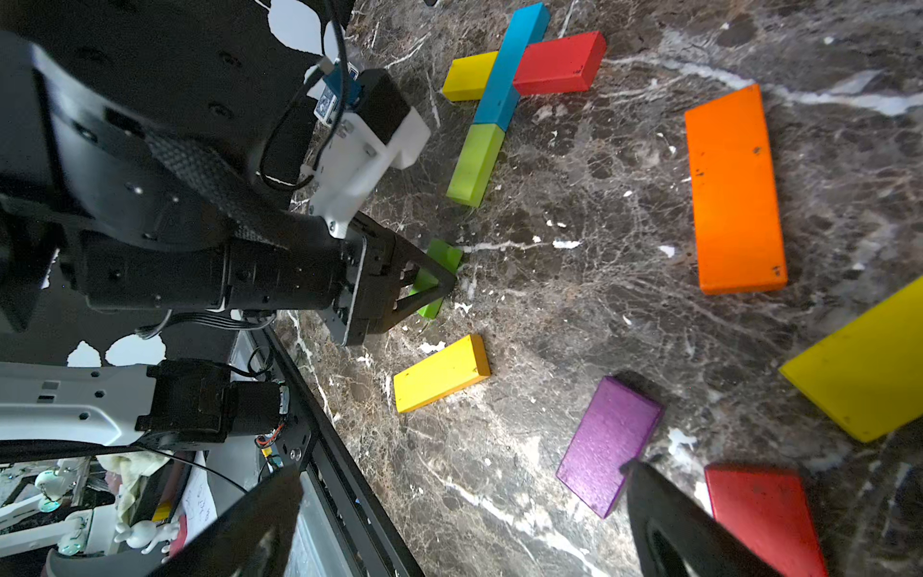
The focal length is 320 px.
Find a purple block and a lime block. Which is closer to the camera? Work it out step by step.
Purple block: pixel (609, 444), depth: about 16.1 cm
Lime block: pixel (474, 165), depth: about 26.5 cm
Comparison: 16.1 < 26.5
Closer to the camera: purple block
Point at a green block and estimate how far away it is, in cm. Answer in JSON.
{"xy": [442, 255], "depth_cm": 26.8}
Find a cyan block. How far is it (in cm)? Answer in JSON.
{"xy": [510, 64], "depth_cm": 25.9}
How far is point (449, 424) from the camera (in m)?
0.25
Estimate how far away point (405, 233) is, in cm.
33.6
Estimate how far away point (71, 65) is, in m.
0.08
